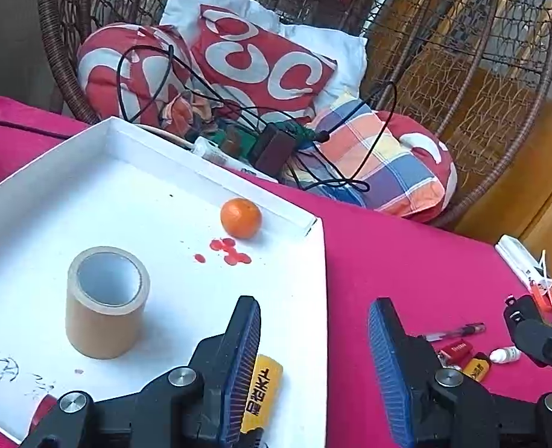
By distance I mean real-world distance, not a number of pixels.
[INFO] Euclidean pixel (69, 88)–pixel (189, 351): 13.8in.
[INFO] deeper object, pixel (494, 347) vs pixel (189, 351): Pixel (494, 347).
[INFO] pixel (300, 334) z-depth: 11.1in.
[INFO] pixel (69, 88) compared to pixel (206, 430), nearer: Pixel (206, 430).
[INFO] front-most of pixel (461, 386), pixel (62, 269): Pixel (461, 386).
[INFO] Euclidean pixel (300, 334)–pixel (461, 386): 8.7in.
